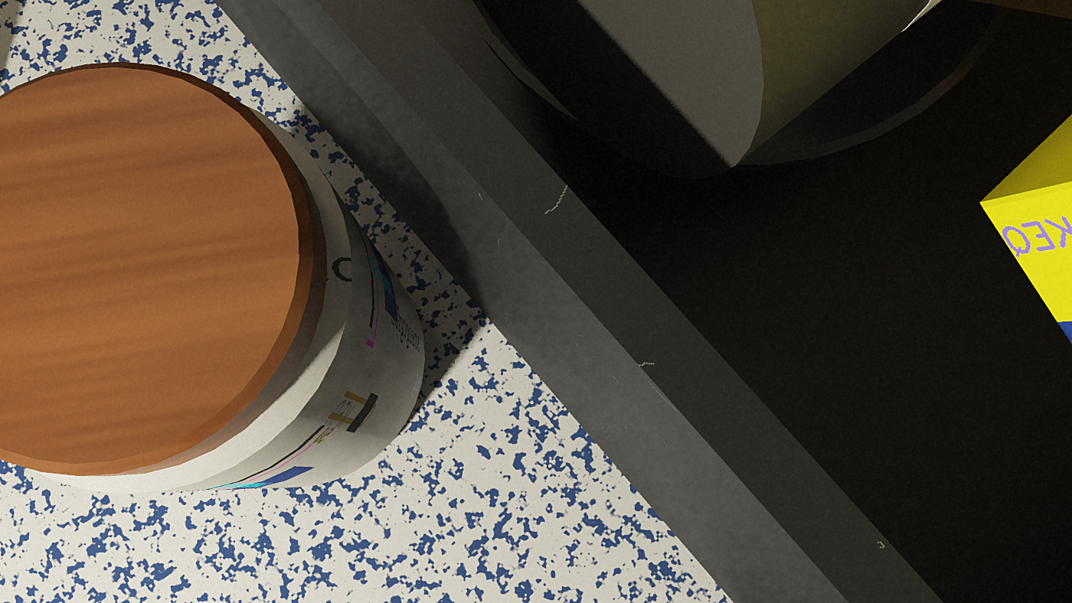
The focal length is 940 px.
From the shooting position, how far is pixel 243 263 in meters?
0.162

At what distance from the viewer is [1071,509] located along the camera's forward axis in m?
0.292

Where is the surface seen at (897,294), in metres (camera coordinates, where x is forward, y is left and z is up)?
(0.304, -0.117, 0.002)

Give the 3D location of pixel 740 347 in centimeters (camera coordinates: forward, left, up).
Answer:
(30.1, -6.6, -1.5)

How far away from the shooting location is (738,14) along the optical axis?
124 mm

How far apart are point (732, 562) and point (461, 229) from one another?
0.096m

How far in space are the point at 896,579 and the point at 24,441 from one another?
0.137m

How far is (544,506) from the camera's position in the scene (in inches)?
11.62

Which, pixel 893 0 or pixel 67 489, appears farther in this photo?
pixel 67 489

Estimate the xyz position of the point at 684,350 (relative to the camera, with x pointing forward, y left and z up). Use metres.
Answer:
(0.133, -0.021, -0.007)

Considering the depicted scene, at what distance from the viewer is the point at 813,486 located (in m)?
0.129

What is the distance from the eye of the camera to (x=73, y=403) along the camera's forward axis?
0.157m

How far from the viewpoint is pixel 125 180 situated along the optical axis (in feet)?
0.540

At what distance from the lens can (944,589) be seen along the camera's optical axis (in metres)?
0.287

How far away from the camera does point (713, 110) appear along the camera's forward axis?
5.71 inches

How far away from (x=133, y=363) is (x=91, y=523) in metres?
0.165

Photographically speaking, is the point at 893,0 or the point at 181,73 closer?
the point at 893,0

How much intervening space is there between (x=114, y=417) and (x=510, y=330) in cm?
12.8

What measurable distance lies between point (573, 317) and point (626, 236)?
160 millimetres

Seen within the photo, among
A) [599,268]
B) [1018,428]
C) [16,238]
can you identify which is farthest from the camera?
[1018,428]

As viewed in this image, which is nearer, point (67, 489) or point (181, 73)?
point (181, 73)

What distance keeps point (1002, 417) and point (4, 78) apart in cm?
34.9

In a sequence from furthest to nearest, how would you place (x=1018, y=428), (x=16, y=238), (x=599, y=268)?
1. (x=1018, y=428)
2. (x=16, y=238)
3. (x=599, y=268)
